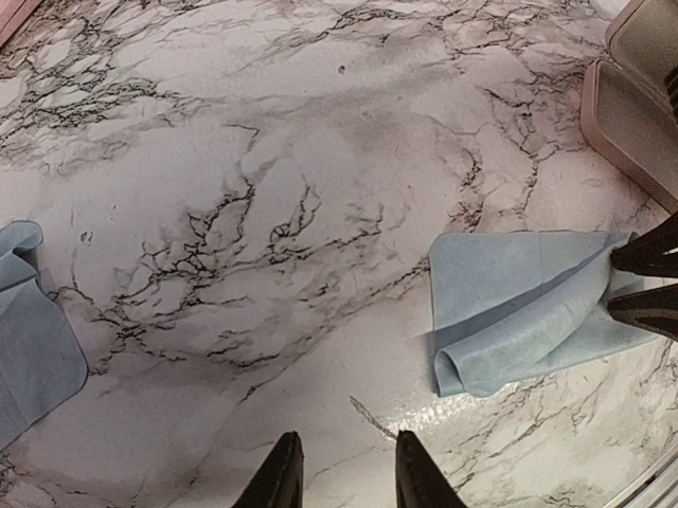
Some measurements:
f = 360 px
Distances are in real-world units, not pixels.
The distance of point <77, 96> from point <586, 245> is about 28.2 cm.
Judging by eye, point <320, 473> is 13.3 cm from the camera.
Point <394, 310> lies at roughly 14.4 cm from the camera.
The segment joining point <320, 473> and point <394, 310> has a length of 7.7 cm.
Point <614, 423> lies at roughly 14.8 cm from the camera.
